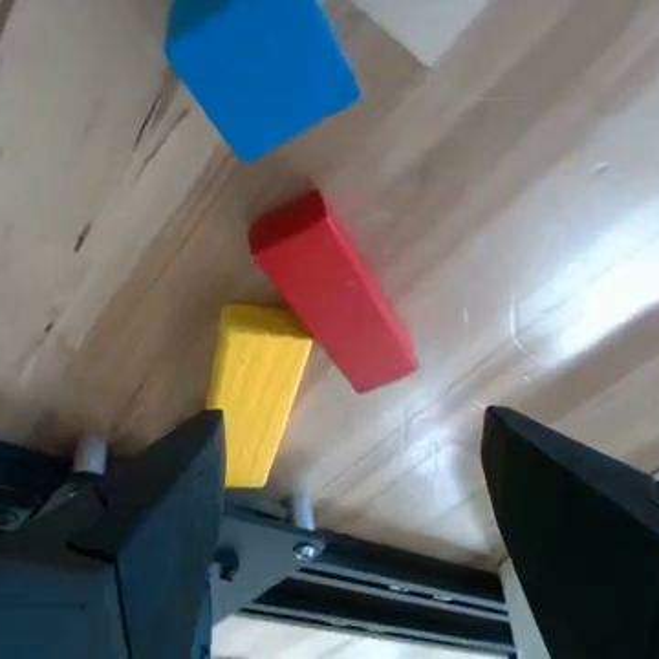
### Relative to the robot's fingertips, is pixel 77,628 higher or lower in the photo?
In the photo, pixel 77,628 appears lower than the robot's fingertips.

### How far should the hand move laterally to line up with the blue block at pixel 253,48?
Maybe 2.0 cm to the left.

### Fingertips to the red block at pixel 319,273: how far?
Around 7.5 cm to the red block at pixel 319,273.

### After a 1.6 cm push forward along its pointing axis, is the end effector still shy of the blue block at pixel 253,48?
yes

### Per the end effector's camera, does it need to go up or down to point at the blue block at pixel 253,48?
Up, in the image.

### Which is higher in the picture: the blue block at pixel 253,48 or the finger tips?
The blue block at pixel 253,48 is higher in the picture.

